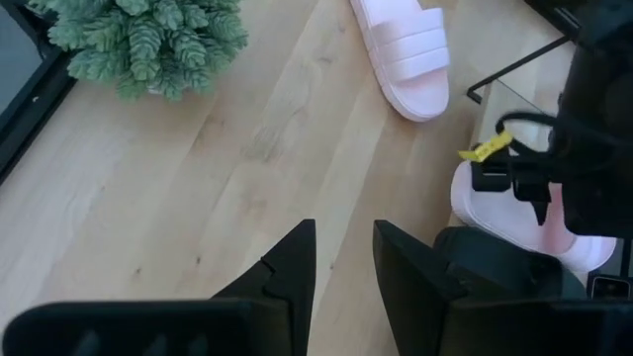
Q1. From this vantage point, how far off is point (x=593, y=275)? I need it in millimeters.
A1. About 502 mm.

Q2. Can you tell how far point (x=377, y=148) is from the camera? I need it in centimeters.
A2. About 39.8 cm.

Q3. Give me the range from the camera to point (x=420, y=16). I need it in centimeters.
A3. About 37.2 cm.

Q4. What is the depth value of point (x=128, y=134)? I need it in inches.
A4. About 11.8 in.

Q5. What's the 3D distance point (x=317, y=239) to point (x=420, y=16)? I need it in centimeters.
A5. About 28.5 cm.

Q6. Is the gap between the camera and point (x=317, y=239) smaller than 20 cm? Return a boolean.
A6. False

